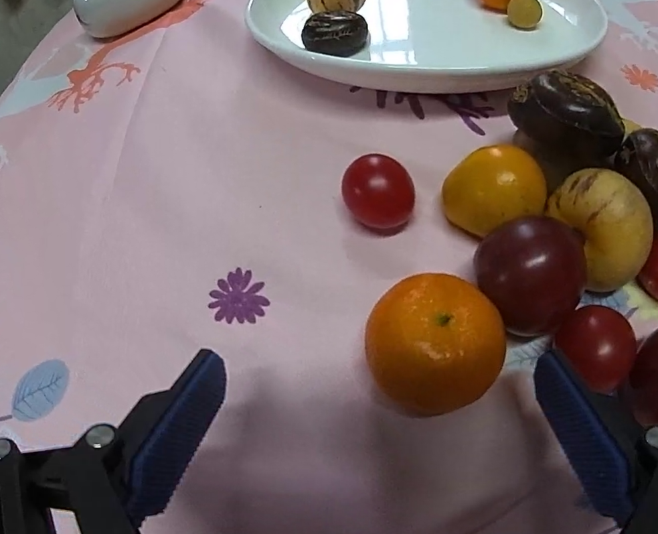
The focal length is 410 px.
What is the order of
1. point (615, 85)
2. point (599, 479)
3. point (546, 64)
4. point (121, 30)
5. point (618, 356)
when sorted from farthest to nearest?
point (121, 30) > point (615, 85) > point (546, 64) > point (618, 356) > point (599, 479)

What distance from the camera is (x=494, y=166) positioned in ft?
0.456

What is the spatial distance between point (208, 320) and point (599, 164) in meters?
0.168

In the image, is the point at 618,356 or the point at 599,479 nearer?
the point at 599,479

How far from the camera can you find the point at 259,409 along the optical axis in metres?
0.139

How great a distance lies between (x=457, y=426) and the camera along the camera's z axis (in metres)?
0.125

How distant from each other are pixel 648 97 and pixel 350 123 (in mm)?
200

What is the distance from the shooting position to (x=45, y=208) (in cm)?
20.9

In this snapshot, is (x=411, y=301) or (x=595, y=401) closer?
(x=595, y=401)

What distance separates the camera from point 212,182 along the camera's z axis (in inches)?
7.81

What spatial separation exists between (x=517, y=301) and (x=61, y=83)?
41.1cm

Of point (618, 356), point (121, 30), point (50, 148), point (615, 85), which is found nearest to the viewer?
point (618, 356)

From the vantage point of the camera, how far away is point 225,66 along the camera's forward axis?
254mm

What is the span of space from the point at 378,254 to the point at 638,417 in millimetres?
119

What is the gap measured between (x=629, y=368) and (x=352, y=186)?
123mm

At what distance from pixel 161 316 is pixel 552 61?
8.54 inches

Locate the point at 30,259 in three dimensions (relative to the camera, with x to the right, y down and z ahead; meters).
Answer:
(-0.174, -0.001, 0.190)

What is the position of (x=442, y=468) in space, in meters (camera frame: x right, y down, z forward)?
(0.035, 0.067, 0.119)

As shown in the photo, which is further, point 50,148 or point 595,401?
point 50,148

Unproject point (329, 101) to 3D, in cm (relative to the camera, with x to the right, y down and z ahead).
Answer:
(-0.1, -9.3, 21.6)

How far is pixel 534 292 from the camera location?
11.1 centimetres

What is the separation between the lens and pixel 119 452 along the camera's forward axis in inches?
2.84

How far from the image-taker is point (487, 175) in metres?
0.140
